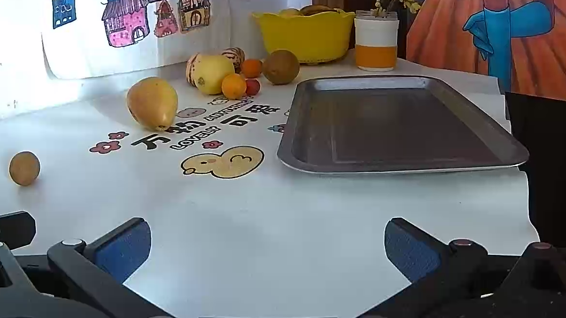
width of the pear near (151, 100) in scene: 2.0in
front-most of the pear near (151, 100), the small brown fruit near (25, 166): the small brown fruit
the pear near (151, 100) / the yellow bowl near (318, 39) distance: 14.8in
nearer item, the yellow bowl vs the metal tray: the metal tray
